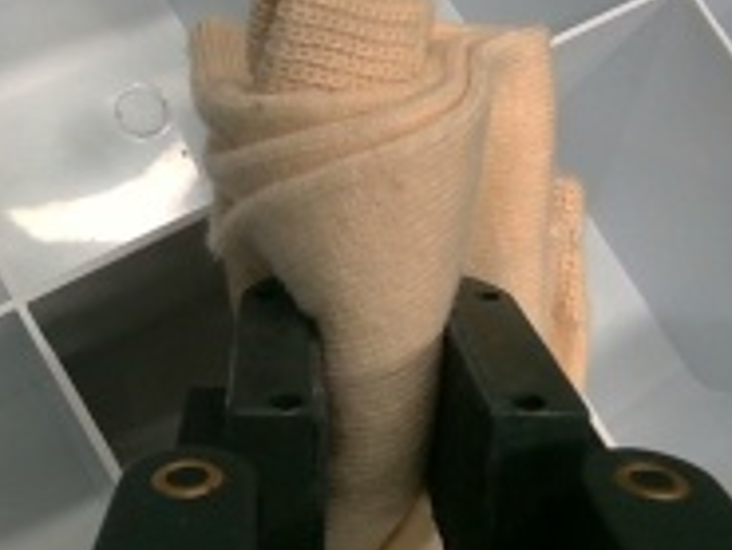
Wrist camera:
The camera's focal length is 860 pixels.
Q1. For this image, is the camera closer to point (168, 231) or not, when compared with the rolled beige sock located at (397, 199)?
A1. no

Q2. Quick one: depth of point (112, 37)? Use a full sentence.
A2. The camera sees point (112, 37) at a depth of 17.6 cm.

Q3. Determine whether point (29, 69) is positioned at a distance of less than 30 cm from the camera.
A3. yes

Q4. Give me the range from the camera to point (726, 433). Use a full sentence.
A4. The estimated depth of point (726, 433) from the camera is 17.1 cm.

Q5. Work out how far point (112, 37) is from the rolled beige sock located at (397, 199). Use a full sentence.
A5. Point (112, 37) and the rolled beige sock located at (397, 199) are 11.8 cm apart.

